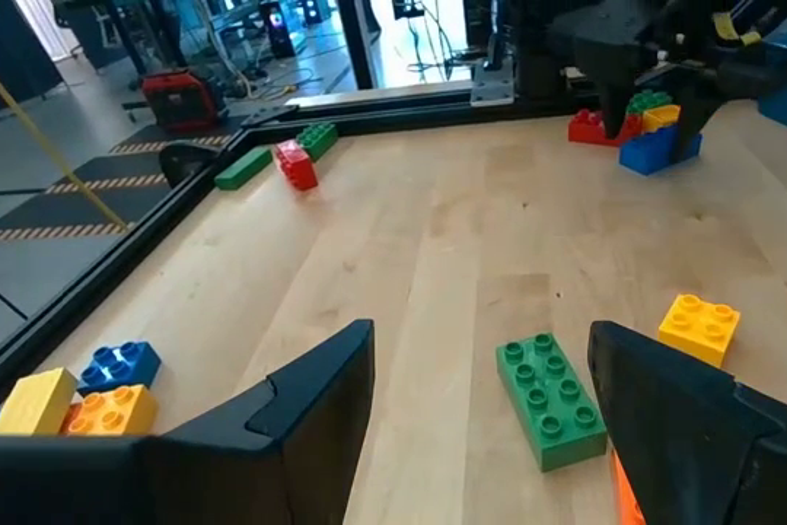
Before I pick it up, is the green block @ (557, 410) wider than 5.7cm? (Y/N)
N

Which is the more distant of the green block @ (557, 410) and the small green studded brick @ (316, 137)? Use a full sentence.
Between the green block @ (557, 410) and the small green studded brick @ (316, 137), the object deeper in the scene is the small green studded brick.

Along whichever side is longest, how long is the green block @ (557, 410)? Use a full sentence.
The actual length of the green block @ (557, 410) is close to 6.4cm.

